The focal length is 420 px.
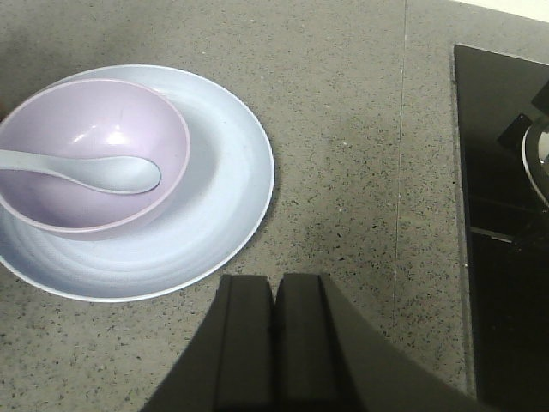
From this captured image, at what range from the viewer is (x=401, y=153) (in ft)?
1.353

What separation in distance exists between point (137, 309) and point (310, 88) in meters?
0.275

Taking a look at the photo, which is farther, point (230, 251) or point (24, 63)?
point (24, 63)

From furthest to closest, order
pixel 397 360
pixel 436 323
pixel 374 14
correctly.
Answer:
pixel 374 14, pixel 436 323, pixel 397 360

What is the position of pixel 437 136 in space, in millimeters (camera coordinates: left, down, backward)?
(-164, -55, -430)

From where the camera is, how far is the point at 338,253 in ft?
1.130

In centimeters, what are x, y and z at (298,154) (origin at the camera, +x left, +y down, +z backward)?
(-2.3, -3.5, -39.6)

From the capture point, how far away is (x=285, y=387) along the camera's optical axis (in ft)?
0.238

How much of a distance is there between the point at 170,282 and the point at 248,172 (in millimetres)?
118

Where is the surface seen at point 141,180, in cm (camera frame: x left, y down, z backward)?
(10.7, -0.9, -34.6)

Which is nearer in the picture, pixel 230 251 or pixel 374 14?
pixel 230 251

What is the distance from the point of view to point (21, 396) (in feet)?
0.865

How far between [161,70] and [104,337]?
9.23 inches

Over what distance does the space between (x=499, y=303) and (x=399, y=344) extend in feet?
0.294

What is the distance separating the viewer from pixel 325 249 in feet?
1.131

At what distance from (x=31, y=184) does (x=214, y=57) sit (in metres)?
0.228

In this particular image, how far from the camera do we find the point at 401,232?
1.190ft

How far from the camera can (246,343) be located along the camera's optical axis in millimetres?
82

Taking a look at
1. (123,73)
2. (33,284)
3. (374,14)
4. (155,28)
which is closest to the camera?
(33,284)

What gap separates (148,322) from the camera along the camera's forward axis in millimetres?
297

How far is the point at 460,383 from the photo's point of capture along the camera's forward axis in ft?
0.987

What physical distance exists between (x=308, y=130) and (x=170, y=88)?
0.445 ft

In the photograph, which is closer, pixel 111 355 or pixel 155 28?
pixel 111 355
